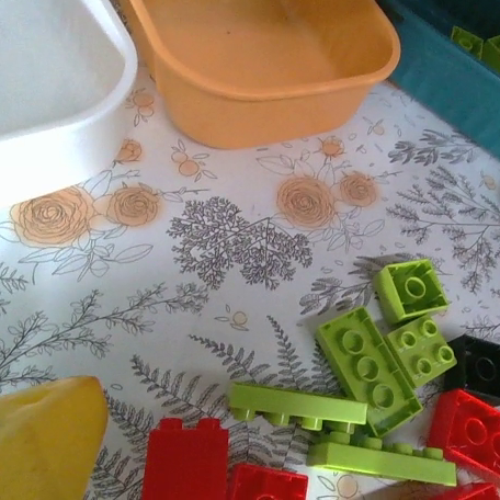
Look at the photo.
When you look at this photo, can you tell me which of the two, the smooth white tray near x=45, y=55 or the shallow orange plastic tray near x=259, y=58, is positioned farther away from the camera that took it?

the shallow orange plastic tray

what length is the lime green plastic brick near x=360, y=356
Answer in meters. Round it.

0.06 m

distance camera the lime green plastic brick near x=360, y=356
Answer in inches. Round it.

9 in

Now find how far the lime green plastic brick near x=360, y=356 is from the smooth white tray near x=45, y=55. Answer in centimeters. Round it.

27 cm

